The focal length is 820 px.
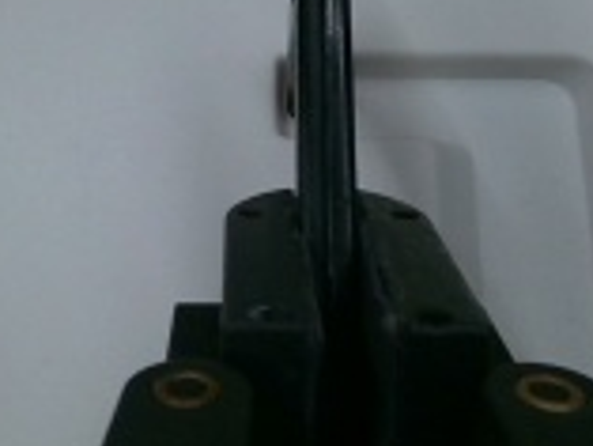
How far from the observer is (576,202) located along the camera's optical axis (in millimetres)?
149

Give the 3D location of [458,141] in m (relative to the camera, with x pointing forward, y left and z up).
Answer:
(0.150, -0.029, 0.015)

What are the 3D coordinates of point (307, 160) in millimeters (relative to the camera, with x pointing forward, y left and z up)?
(95, -1, 7)

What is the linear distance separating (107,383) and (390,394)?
7.0 centimetres

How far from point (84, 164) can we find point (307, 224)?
0.063 m

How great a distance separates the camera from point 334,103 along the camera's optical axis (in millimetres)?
96

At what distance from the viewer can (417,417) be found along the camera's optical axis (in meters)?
0.076

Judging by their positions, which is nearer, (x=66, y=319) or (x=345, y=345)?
(x=345, y=345)

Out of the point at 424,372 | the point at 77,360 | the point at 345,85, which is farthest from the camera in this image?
the point at 77,360

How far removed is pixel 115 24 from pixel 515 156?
7.7 centimetres

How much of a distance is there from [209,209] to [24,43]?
0.157ft

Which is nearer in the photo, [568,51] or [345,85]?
[345,85]

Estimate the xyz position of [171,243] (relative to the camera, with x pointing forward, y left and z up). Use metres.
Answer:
(0.140, 0.021, -0.003)

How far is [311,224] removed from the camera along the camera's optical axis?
9.4 centimetres

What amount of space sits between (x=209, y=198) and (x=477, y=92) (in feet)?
0.174

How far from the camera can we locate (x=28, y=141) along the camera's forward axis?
5.66 inches

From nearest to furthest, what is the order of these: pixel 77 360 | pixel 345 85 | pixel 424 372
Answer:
pixel 424 372 → pixel 345 85 → pixel 77 360

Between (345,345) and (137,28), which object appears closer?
(345,345)

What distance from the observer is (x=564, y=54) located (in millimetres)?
152

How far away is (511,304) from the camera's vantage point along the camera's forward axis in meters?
0.143

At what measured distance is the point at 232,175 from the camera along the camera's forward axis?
143 mm

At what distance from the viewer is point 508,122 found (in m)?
0.152
